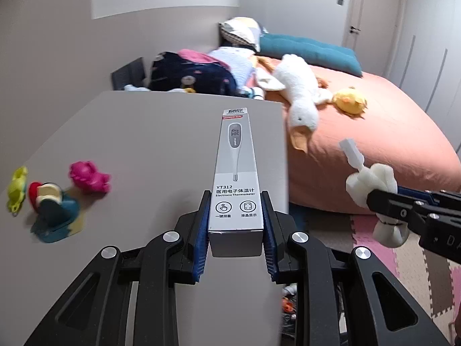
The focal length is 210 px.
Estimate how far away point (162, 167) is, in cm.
28.3
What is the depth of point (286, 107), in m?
1.007
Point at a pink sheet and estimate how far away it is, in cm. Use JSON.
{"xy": [395, 134], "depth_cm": 94.6}
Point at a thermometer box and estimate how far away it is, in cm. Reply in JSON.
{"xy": [235, 222], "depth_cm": 9.3}
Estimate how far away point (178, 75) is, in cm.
63.2
